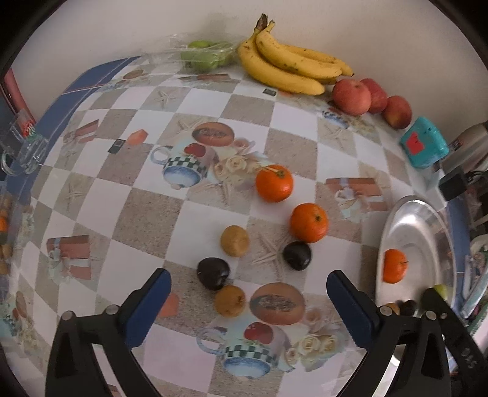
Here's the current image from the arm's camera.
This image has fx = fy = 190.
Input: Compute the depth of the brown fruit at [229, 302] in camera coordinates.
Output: about 13.2 centimeters
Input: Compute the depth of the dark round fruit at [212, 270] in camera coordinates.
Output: about 14.0 centimeters
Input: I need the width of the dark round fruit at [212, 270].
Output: about 2.6 centimeters
